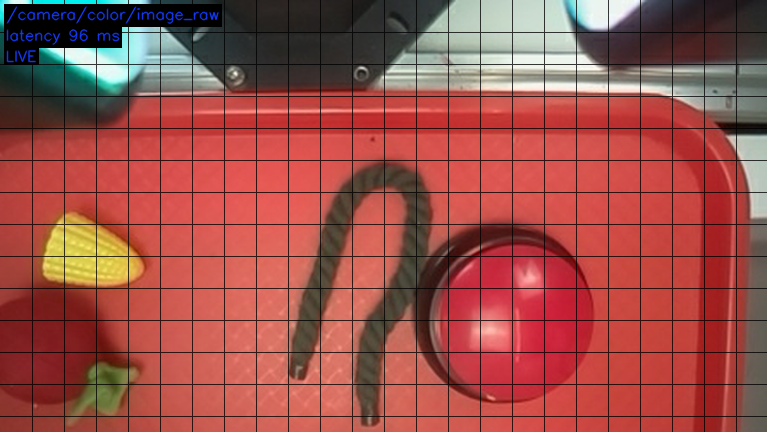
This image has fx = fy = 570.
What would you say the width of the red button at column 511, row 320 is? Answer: around 8.0 centimetres
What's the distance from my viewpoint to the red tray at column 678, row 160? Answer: around 28.0 centimetres
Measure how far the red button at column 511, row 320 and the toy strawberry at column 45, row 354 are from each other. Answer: around 21.4 centimetres
